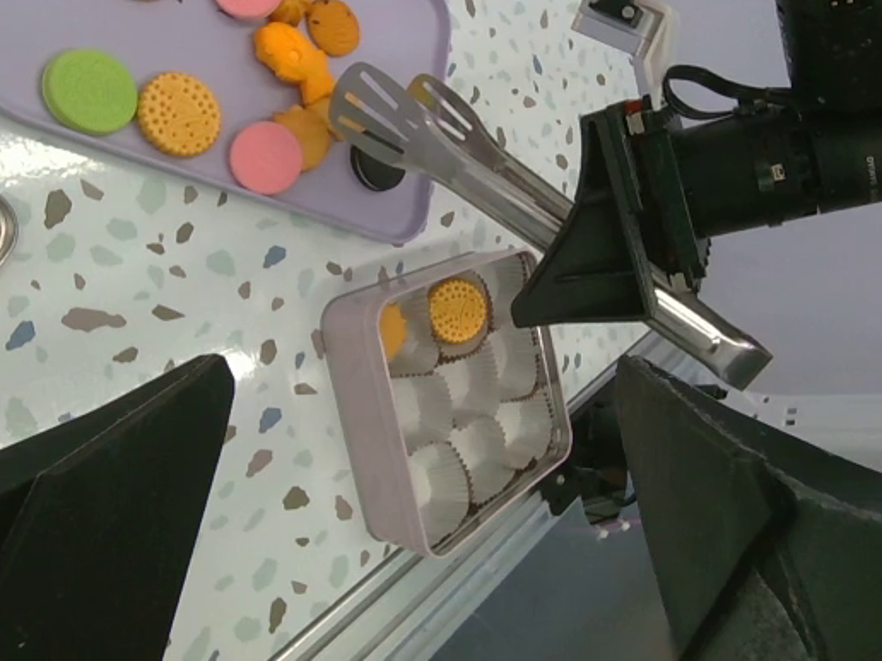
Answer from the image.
After turning this image 90 degrees to the right, is the tray at (x=5, y=12) in the top or bottom half? -> top
Between saying the tray at (x=5, y=12) is on the photo's right and saying it is on the photo's left, which is accurate, the first or the second? -> the second
